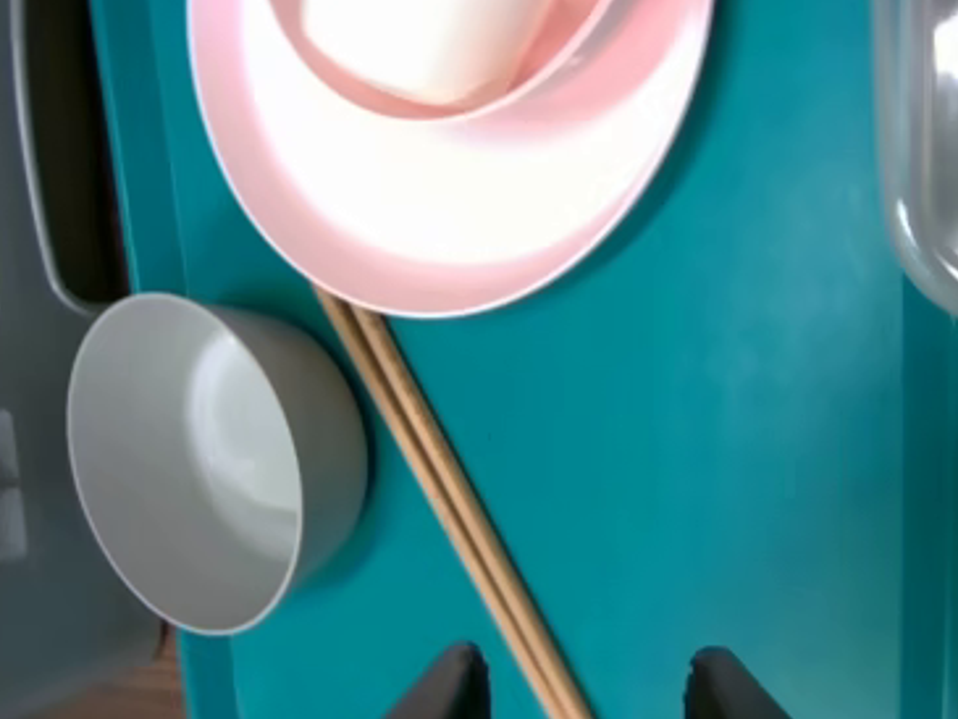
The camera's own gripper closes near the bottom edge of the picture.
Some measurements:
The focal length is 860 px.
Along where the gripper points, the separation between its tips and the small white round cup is 23 cm.
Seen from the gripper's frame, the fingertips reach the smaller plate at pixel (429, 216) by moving 5 cm left, 0 cm up and 20 cm forward.
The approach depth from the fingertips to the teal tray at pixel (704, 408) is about 16 cm.
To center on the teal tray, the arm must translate right.
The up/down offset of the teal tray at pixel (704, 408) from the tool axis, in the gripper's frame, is 4 cm down.
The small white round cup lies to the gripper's left.
